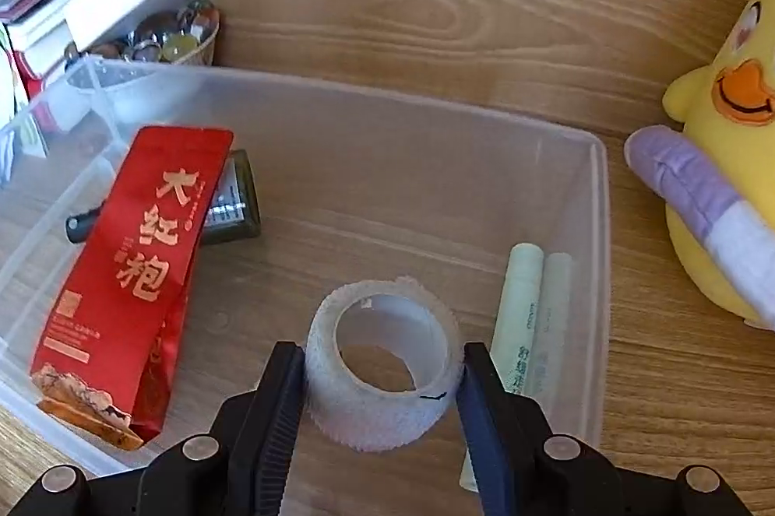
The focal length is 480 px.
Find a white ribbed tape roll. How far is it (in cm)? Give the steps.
Position in the image: (399, 318)
Edge pixels: (379, 281), (388, 449)
Apparent size = sqrt((388 - 379)^2 + (449 - 281)^2) = 168 px
Actual size ≈ 4.1 cm
Distance = focal length * actual size / apparent size = 480 * 4.1 / 168 = 11.7 cm
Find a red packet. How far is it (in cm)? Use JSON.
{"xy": [105, 356], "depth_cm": 14.8}
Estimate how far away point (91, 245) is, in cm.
17.6
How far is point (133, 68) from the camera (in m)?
0.20
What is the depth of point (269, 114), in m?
0.20
